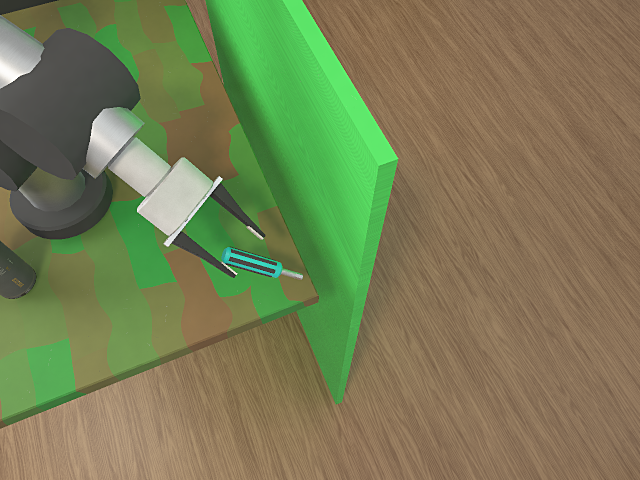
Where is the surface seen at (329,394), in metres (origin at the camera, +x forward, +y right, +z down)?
(1.561, 0.029, 0.470)

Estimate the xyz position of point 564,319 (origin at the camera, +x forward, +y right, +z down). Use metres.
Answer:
(1.675, 0.797, 0.259)

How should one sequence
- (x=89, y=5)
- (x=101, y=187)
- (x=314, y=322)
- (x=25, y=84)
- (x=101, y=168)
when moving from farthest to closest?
1. (x=314, y=322)
2. (x=89, y=5)
3. (x=101, y=187)
4. (x=101, y=168)
5. (x=25, y=84)

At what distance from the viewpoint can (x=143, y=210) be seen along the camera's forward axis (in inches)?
22.32

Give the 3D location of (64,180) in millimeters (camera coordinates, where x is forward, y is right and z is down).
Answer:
(707, -352, -82)

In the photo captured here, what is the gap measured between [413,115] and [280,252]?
1485 millimetres

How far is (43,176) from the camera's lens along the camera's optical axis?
675mm

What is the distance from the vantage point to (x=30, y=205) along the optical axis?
0.74 m

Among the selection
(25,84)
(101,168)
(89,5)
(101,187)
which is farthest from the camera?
(89,5)

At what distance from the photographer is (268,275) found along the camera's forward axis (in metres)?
0.64

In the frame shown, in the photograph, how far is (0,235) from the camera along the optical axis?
761mm

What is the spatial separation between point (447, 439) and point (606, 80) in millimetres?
1646

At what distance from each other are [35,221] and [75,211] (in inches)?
2.20

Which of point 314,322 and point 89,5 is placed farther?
point 314,322

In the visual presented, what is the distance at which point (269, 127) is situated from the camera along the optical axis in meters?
0.94

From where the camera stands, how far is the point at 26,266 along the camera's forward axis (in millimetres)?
703

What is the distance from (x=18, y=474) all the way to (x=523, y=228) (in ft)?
5.81

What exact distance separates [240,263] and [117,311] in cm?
21.4

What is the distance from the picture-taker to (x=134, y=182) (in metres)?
0.56

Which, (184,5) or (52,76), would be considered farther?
(184,5)

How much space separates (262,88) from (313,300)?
0.38 meters

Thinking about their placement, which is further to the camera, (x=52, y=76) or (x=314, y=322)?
(x=314, y=322)

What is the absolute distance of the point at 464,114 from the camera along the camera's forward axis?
207.5cm
